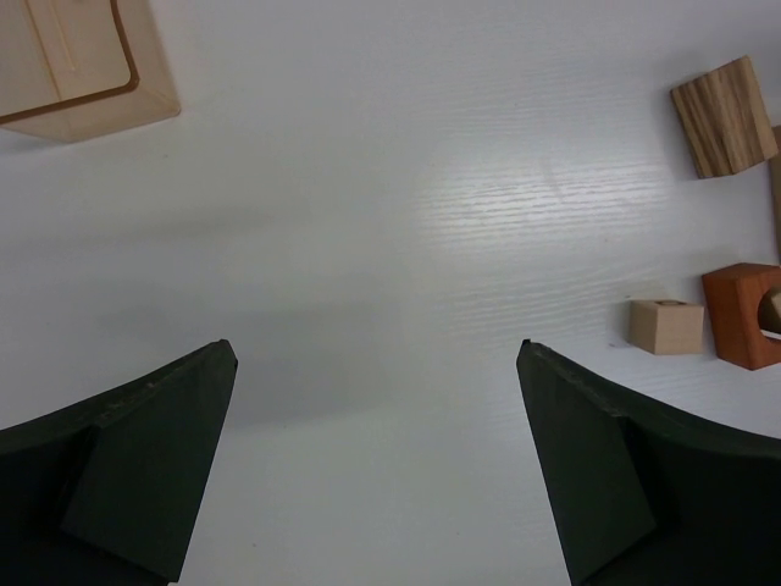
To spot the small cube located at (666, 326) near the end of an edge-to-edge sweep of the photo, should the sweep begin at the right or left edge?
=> Left.
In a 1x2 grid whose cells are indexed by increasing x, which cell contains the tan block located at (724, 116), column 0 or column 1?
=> Column 1.
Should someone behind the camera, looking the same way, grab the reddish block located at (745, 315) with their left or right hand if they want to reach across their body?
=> Left.
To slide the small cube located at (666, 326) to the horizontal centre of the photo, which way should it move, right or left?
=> Left.
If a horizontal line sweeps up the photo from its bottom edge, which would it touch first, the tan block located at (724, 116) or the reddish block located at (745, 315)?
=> The reddish block.
